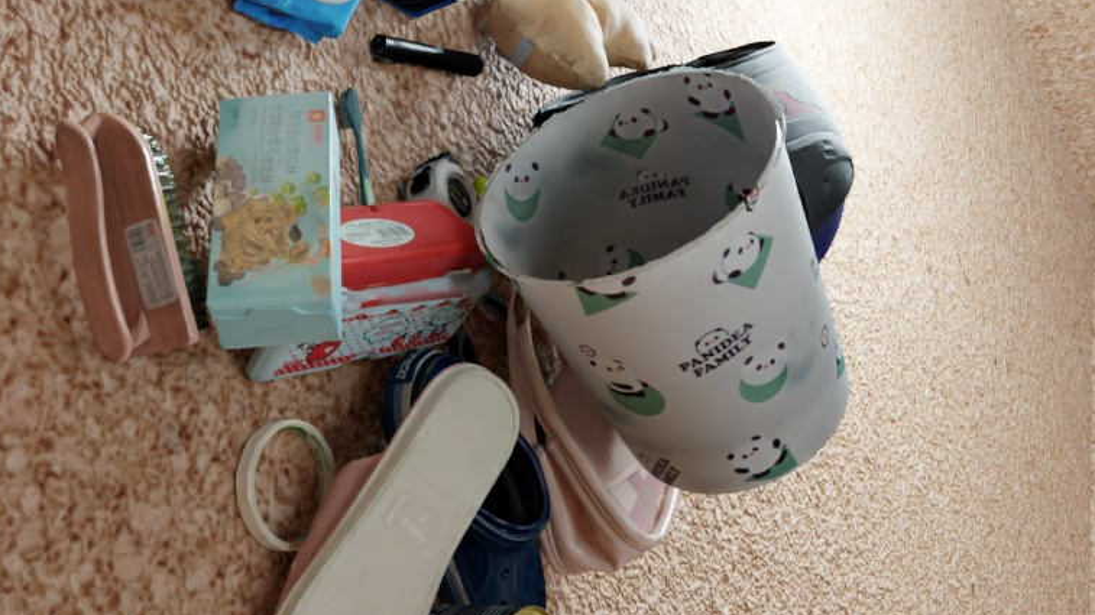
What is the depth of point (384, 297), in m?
0.890
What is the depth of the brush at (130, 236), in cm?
77.5
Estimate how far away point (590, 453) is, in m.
1.060
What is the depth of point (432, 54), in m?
1.084
